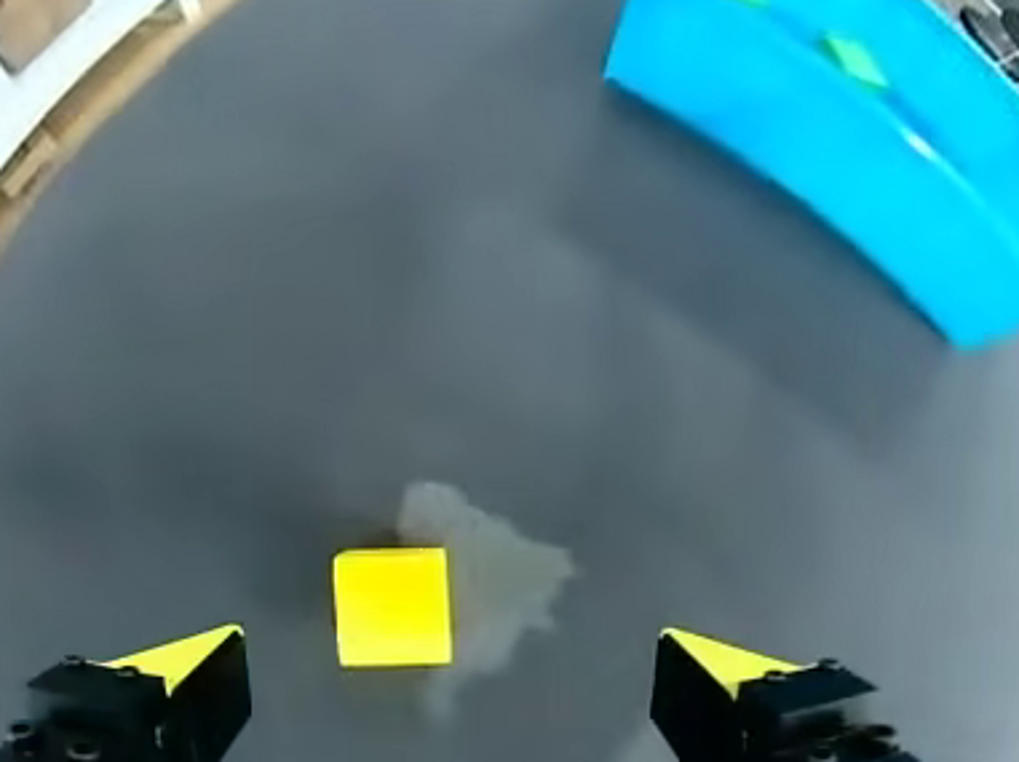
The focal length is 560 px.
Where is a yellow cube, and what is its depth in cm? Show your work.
Pixel: (389, 592)
Endpoints: (335, 608), (447, 608)
Span in pixels = 447 - 335 = 112 px
Real span ~ 3.0 cm
Depth = focal length * real span / span in pixels = 560 * 3.0 / 112 = 15.0 cm
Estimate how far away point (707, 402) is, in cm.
18.4
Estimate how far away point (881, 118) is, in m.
0.131
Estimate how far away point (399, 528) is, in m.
0.175
